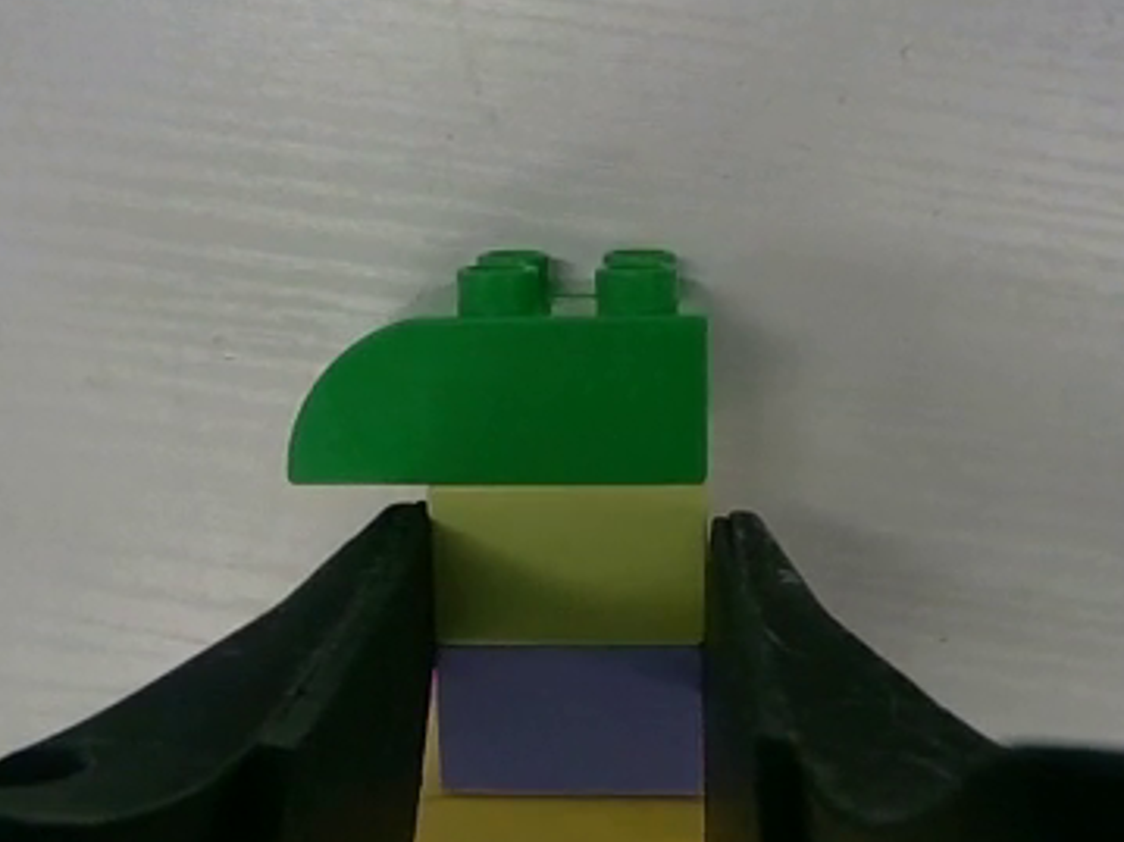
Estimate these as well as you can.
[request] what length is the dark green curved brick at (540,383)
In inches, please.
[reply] 1.7 in
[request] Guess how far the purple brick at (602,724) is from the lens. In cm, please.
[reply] 14.7 cm
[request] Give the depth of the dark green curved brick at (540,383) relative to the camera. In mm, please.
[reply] 143 mm
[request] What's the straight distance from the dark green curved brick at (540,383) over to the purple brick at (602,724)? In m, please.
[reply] 0.042 m
